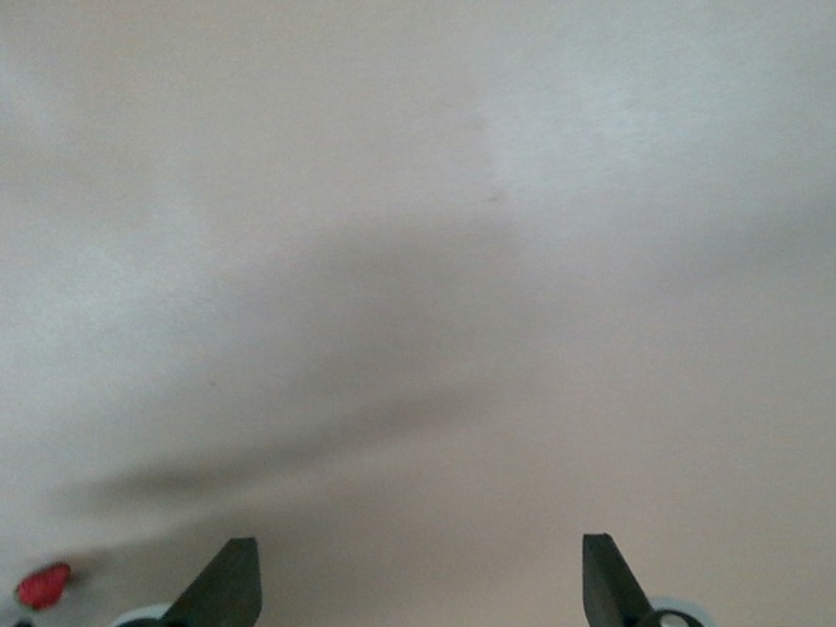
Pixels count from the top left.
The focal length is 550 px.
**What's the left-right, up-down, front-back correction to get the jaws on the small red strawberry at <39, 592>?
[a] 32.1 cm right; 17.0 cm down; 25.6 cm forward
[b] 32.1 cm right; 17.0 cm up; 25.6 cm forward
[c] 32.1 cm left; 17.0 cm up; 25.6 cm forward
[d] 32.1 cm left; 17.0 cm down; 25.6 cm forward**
[d]

